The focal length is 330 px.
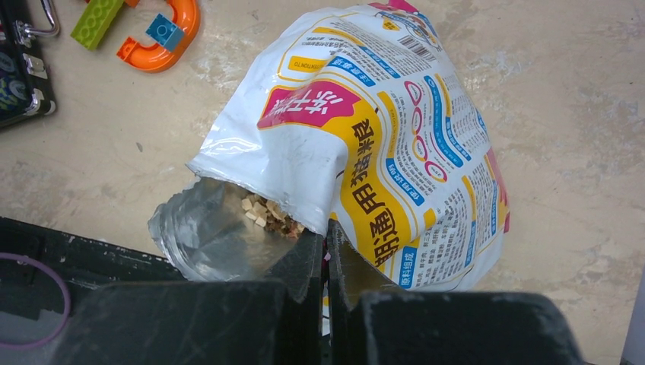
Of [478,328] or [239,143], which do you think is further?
[239,143]

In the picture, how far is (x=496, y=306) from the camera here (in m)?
0.033

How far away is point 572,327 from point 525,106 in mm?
283

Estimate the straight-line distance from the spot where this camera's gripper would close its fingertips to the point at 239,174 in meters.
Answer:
0.078

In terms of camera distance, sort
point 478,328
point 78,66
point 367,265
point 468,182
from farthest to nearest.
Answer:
point 78,66 → point 468,182 → point 367,265 → point 478,328

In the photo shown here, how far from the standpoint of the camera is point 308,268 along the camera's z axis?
0.295 ft

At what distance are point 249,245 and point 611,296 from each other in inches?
17.50

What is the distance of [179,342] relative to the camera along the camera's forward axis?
30mm

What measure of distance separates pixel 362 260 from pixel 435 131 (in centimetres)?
16.1

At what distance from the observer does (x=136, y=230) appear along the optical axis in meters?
0.455

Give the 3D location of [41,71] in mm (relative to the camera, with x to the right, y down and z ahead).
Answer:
(-388, -157, 441)

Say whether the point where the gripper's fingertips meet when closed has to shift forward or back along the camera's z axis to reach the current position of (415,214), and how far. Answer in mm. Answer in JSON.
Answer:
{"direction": "forward", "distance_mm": 49}

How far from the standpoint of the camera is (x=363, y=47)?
0.218 m

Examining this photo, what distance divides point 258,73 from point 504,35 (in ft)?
1.122

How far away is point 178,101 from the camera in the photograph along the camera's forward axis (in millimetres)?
446

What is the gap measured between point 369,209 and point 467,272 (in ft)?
0.418

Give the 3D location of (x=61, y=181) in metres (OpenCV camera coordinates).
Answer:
(-0.378, -0.008, 0.462)

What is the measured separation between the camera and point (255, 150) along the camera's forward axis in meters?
0.206

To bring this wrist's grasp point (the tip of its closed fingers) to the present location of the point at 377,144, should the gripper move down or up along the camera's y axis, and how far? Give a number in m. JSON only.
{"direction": "up", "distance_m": 0.050}

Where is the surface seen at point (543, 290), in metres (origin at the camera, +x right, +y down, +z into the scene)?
(0.271, 0.131, 0.412)

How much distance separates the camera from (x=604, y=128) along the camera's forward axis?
403 millimetres

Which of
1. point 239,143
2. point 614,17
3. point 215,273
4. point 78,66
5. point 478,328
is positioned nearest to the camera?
point 478,328

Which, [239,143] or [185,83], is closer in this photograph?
[239,143]

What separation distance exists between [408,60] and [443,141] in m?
0.062

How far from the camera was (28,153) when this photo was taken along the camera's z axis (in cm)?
46.6

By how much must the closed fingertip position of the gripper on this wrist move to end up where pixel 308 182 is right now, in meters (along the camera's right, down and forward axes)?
(-0.007, -0.028, 0.003)

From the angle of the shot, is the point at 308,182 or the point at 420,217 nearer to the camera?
the point at 308,182
